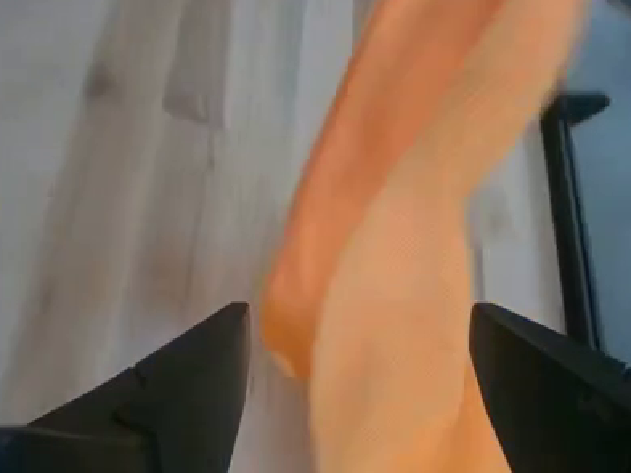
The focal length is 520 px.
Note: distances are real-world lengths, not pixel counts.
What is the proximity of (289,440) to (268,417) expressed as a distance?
18mm

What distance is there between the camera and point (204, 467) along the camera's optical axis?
0.254 feet

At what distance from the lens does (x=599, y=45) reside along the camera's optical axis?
2553mm

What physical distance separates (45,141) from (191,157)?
0.258 ft

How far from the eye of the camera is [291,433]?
29.2 centimetres

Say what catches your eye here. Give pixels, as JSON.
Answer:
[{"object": "cloth", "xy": [394, 246]}]

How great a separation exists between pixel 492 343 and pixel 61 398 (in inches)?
8.48

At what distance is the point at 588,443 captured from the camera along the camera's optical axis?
0.069 m

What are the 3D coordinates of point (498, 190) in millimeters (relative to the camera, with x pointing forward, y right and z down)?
(452, 159, -40)

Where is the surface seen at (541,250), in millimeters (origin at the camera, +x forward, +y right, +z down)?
(458, 199, 13)

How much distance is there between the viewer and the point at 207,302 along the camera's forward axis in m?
0.290

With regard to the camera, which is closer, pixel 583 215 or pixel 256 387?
pixel 256 387

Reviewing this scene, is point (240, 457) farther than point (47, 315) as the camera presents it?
Yes

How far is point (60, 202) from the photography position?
265 millimetres

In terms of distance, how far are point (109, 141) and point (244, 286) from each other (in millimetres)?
111

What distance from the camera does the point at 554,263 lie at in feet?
1.514

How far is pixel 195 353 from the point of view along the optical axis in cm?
8.0

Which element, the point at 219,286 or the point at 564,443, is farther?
the point at 219,286
